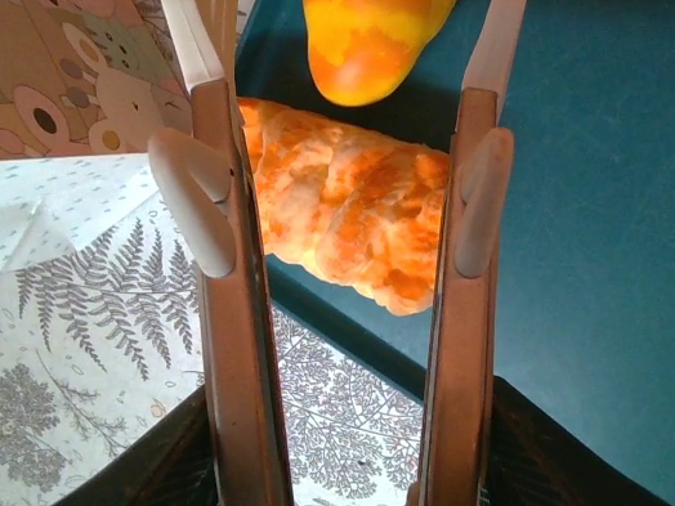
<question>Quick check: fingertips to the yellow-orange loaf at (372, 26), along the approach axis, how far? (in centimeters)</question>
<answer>Approximately 11.0 cm</answer>
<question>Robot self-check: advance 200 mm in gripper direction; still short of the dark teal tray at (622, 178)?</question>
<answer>No</answer>
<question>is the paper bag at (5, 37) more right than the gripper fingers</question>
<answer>No</answer>
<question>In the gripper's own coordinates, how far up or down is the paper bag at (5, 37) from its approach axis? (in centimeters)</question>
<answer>5.7 cm up</answer>
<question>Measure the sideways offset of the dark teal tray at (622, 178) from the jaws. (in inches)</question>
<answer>3.9 in to the right</answer>
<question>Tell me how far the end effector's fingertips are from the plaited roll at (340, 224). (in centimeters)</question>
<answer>Approximately 8.1 cm</answer>
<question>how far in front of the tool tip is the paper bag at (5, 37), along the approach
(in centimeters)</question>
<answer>Approximately 9.7 cm</answer>
